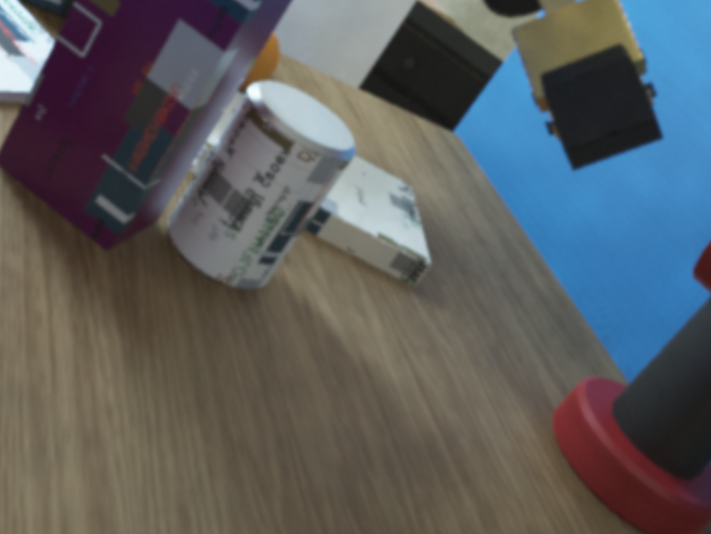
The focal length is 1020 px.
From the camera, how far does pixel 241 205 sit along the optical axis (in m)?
0.583

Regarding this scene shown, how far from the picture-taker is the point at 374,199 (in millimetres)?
802

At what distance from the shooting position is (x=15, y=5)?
734 mm

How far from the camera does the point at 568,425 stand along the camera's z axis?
0.695m

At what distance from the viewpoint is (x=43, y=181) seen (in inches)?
22.29

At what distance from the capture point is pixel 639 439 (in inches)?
26.78

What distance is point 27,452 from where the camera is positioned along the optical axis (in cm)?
42.2

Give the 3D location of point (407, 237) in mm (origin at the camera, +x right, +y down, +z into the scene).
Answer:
(39, -23, 778)

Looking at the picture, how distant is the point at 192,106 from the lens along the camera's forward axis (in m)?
0.526
